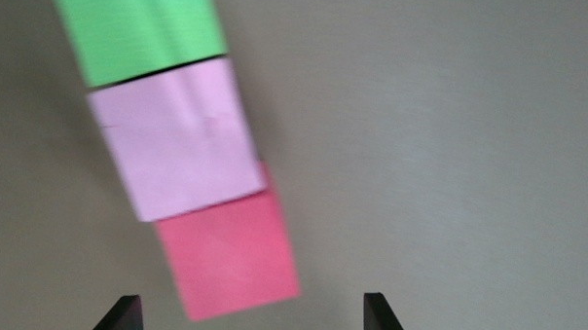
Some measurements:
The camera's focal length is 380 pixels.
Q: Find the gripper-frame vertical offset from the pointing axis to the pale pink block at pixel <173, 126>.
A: Up: 2.9 inches
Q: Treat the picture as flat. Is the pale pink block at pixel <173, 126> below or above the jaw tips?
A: Above
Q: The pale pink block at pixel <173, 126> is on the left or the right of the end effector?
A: Left
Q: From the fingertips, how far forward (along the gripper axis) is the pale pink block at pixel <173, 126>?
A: 0.5 inches
